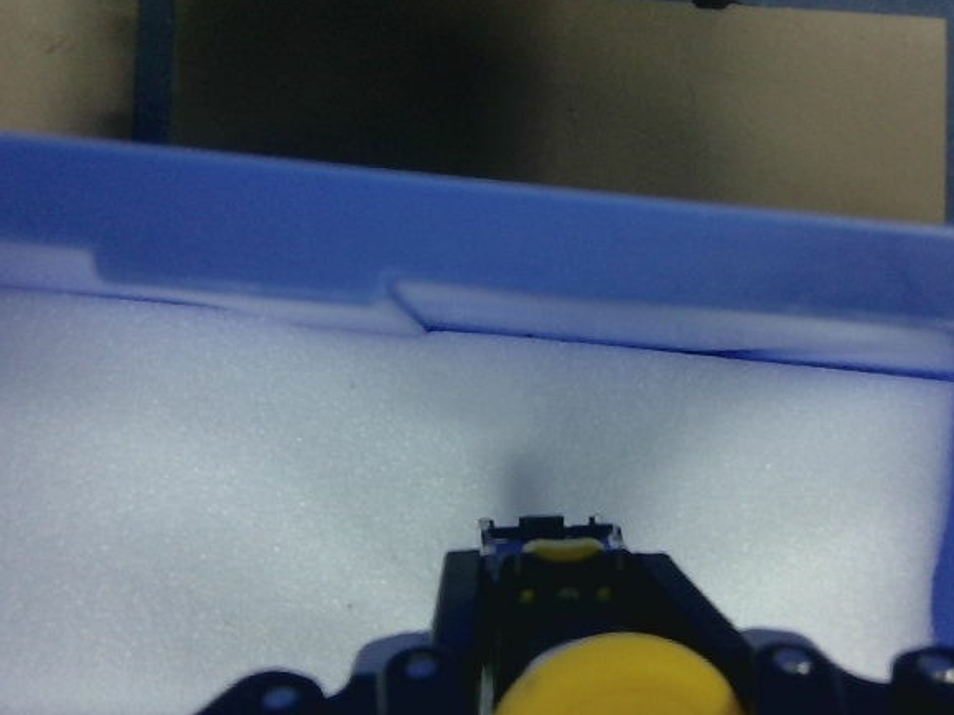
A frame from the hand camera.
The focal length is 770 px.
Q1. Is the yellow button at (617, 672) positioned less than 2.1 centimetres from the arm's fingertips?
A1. Nope.

